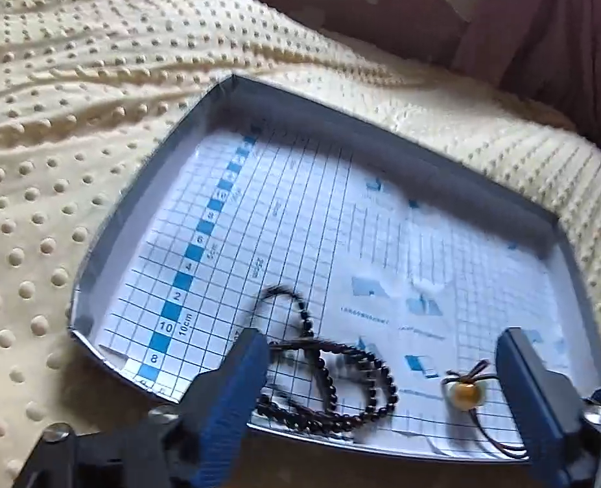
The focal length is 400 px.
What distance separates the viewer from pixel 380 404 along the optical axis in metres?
0.20

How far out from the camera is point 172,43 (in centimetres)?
35.6

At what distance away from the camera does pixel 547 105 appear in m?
0.88

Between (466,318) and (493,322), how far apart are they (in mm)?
26

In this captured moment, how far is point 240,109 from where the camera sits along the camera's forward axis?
1.016 feet

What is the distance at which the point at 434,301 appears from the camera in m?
0.27

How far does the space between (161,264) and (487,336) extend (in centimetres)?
22.4

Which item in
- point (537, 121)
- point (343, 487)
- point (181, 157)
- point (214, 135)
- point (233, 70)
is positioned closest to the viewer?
point (343, 487)

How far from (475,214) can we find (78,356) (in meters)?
0.33

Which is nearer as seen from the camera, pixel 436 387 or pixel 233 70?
pixel 436 387

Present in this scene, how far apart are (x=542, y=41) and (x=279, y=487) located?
1092mm

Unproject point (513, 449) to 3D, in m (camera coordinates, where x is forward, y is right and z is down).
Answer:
(0.201, 0.128, 0.134)

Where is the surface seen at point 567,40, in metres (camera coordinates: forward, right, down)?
(0.762, 0.669, -0.539)

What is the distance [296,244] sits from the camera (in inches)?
10.07

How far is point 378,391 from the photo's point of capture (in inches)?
8.26

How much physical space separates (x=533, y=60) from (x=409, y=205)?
845 mm

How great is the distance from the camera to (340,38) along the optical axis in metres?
0.83

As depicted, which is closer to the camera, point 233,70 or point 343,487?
point 343,487

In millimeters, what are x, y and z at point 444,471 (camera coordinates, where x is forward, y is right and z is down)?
(184, 73, 128)

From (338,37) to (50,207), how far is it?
81.5 cm

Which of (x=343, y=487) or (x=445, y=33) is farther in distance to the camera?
(x=445, y=33)

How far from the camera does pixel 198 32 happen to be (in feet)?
1.26

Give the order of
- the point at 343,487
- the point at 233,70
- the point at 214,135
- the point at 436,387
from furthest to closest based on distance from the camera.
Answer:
1. the point at 233,70
2. the point at 214,135
3. the point at 436,387
4. the point at 343,487
